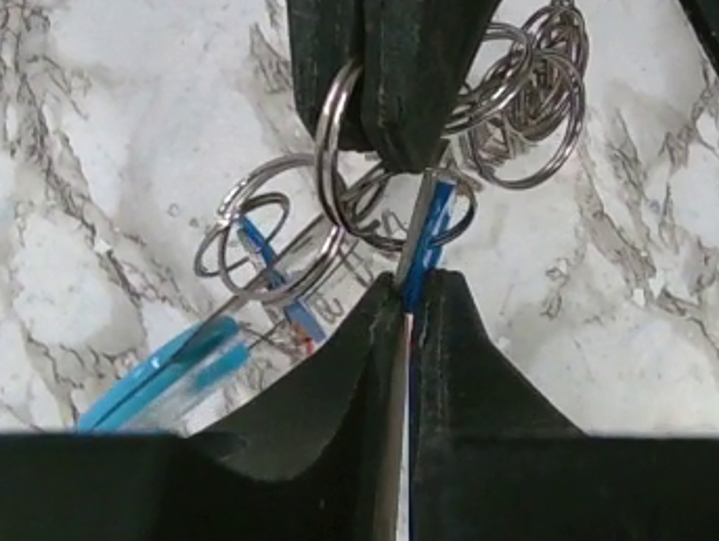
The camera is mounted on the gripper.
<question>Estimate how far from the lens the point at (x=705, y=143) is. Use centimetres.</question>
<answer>38.2 centimetres from the camera.</answer>
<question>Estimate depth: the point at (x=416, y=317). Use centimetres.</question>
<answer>About 12.0 centimetres from the camera.</answer>
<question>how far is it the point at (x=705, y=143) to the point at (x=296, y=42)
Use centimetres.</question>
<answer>Somewhere around 33.6 centimetres.</answer>
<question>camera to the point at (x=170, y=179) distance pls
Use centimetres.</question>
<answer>I'd say 40.7 centimetres.</answer>
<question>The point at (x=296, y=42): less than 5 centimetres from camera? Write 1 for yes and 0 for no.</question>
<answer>0</answer>
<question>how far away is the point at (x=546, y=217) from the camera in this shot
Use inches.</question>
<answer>15.2 inches, roughly.</answer>
